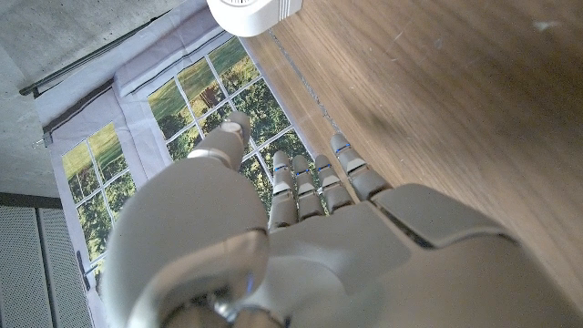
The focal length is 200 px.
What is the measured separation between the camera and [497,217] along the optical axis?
126mm

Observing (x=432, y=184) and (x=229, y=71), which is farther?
(x=229, y=71)

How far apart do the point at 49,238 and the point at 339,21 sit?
1.891m

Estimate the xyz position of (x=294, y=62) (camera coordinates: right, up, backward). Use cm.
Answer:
(1.3, 16.3, -33.6)

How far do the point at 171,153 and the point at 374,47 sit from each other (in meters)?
0.688

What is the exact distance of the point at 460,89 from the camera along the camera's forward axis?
107mm

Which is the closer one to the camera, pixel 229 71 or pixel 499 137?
pixel 499 137

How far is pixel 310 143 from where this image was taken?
57.4 cm

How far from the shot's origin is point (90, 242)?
0.662m

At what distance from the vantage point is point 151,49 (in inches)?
30.61

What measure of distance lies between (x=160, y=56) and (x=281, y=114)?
1.737 ft

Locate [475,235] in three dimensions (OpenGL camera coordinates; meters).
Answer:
(0.048, -0.016, -0.052)

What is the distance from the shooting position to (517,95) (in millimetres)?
85

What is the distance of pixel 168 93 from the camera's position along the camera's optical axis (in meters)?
0.720

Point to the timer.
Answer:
[252,14]

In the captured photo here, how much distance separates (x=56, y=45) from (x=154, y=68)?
1.317ft

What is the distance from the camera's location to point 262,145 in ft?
2.031

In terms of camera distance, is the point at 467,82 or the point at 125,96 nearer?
the point at 467,82
